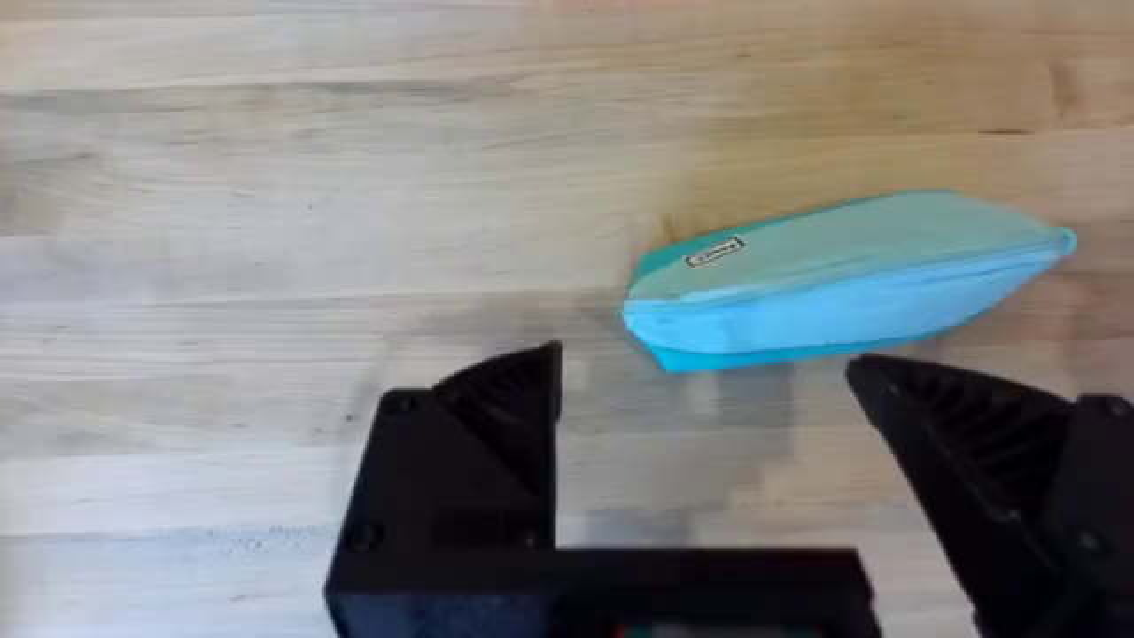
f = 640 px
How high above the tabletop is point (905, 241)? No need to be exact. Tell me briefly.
It's 9 centimeters up.
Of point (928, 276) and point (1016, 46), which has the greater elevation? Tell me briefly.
Point (928, 276) is higher.
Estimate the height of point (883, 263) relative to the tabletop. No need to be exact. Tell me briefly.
Its height is 10 centimeters.
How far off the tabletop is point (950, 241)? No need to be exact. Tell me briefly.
It's 9 centimeters up.
